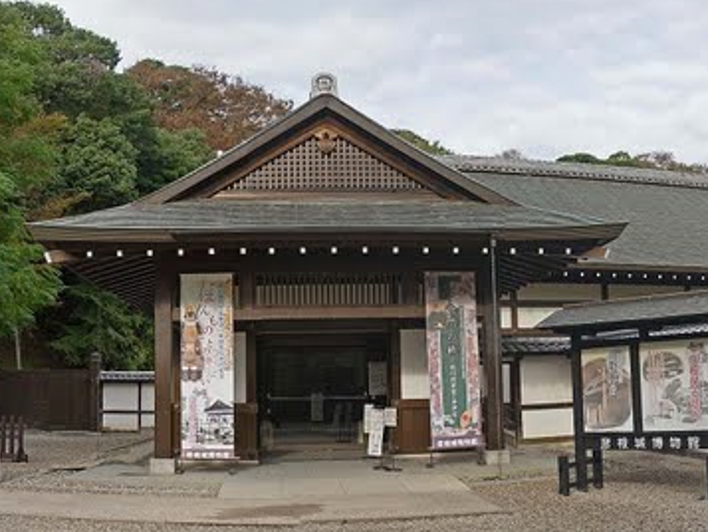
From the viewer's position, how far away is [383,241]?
1672 centimetres

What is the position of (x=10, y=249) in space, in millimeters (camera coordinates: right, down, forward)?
(-6652, -331, 24594)

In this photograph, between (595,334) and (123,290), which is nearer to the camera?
(595,334)

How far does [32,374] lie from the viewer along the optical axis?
31.7m

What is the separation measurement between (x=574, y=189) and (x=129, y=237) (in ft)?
50.2

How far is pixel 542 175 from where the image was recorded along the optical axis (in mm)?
29772

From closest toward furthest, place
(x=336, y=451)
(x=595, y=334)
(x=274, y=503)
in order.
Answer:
(x=274, y=503) < (x=595, y=334) < (x=336, y=451)

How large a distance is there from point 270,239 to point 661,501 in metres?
5.46

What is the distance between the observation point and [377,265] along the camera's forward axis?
58.2ft

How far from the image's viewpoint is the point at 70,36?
45.5 meters

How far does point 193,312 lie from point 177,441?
1.72m

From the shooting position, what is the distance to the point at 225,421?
1711 centimetres

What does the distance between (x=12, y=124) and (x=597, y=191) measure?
41.6ft

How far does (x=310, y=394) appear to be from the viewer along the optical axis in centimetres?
2017

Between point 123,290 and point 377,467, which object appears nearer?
point 377,467

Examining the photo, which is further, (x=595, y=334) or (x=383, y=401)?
(x=383, y=401)

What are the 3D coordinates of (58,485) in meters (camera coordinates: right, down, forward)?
(-3.57, 2.69, 15.43)

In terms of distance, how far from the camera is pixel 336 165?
1895 centimetres

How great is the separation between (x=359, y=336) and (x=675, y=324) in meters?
5.96

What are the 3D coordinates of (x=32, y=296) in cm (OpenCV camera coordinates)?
(-656, 64, 2598)

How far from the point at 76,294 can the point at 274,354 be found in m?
18.7

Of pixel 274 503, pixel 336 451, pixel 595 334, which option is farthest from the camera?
pixel 336 451

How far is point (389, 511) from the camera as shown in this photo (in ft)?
42.9
